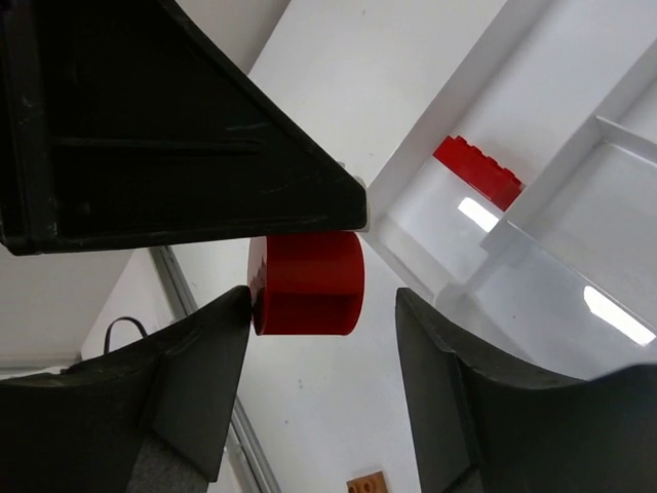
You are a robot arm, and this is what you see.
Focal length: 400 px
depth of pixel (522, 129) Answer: The distance between the lens and pixel (522, 129) is 30.1 cm.
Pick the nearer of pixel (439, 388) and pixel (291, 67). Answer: Depth-wise, of pixel (439, 388) and pixel (291, 67), the nearer is pixel (439, 388).
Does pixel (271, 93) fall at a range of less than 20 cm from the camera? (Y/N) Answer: N.
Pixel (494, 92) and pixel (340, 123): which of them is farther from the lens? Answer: When pixel (494, 92) and pixel (340, 123) are compared by camera distance, the farther is pixel (340, 123).
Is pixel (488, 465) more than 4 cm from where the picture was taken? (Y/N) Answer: Y.
